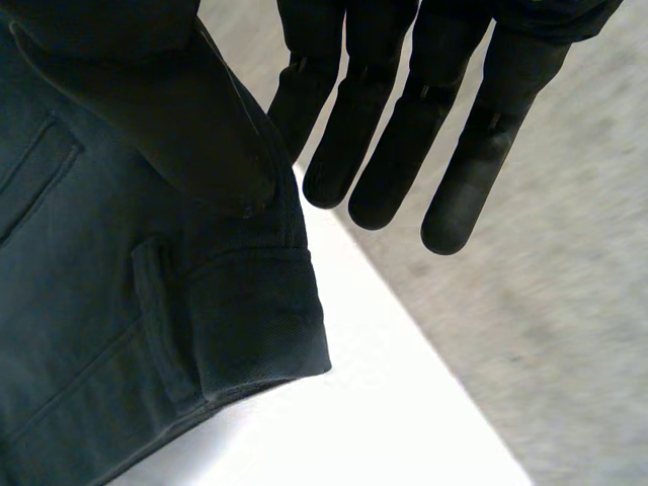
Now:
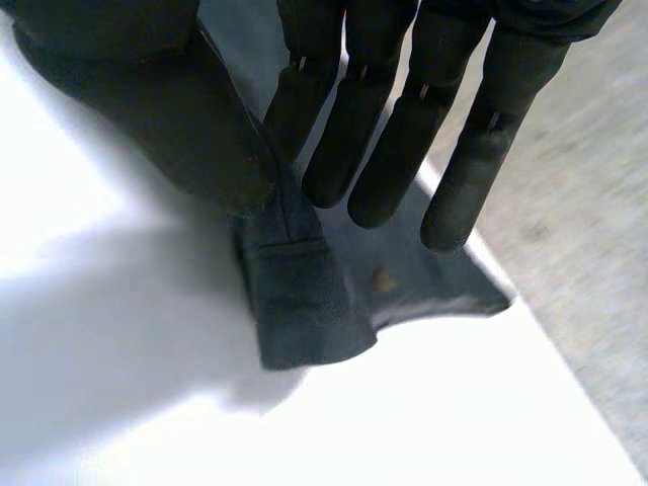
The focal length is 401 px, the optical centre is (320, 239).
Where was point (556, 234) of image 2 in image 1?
[434, 269]
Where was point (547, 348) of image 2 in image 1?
[432, 365]
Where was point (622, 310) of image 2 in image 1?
[487, 328]
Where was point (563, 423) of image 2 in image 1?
[430, 430]
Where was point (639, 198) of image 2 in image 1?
[488, 239]
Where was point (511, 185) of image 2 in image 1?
[397, 231]
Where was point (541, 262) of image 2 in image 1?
[426, 293]
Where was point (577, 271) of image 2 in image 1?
[453, 299]
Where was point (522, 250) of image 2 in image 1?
[412, 284]
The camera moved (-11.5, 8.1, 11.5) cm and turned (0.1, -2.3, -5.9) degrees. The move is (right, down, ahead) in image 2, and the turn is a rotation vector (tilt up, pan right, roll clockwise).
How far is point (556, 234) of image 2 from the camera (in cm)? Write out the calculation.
Match in image 1: (434, 269)
Lens distortion: small
Without the rotation = (434, 269) rotated by (-0.1, 2.3, 5.9) degrees = (448, 283)
Shift in x = 448 - 556 = -108 px
Pixels from centre = 448 - 320 = 128 px
Depth = (focal length · move right - pixels from centre · move ahead) / shift = (401 · (-11.5) - 128 · 11.5) / (-108) = (-4611.5 - 1472) / (-108) = -6083.5 / (-108) = 56.3 cm
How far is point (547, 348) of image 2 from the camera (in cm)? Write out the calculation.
Match in image 1: (432, 365)
Lens distortion: small
Without the rotation = (432, 365) rotated by (-0.1, 2.3, 5.9) degrees = (436, 379)
Shift in x = 436 - 547 = -111 px
Pixels from centre = 436 - 320 = 116 px
Depth = (focal length · move right - pixels from centre · move ahead) / shift = (401 · (-11.5) - 116 · 11.5) / (-111) = (-4611.5 - 1334) / (-111) = -5945.5 / (-111) = 53.6 cm
